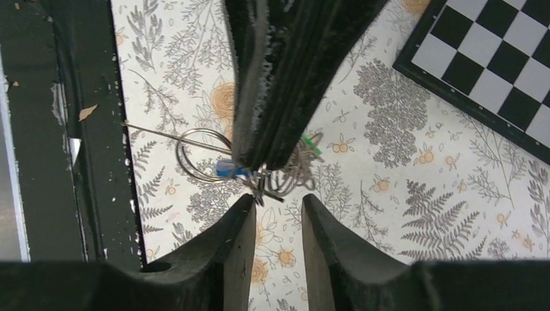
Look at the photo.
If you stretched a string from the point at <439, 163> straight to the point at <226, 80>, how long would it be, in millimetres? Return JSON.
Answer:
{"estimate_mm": 254}
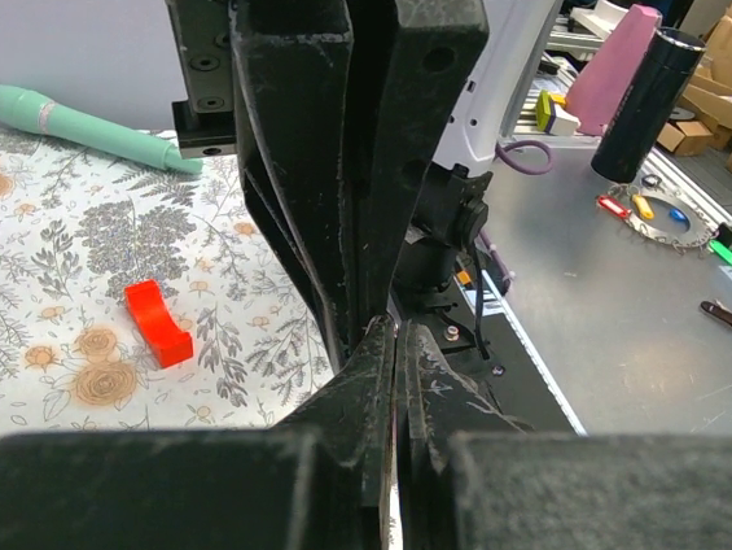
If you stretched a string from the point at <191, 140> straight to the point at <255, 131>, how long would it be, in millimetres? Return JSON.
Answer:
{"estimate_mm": 67}
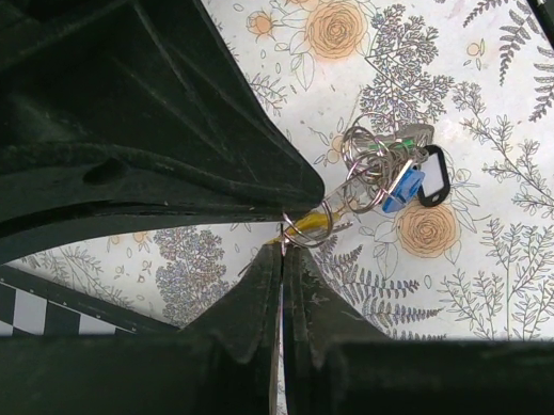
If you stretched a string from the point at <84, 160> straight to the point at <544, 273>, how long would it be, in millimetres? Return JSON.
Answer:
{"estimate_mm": 284}
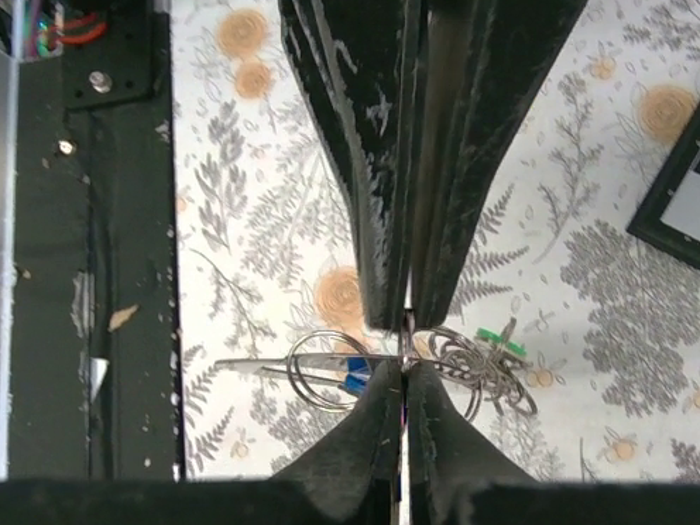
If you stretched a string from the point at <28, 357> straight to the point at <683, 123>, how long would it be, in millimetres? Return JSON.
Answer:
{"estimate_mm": 461}
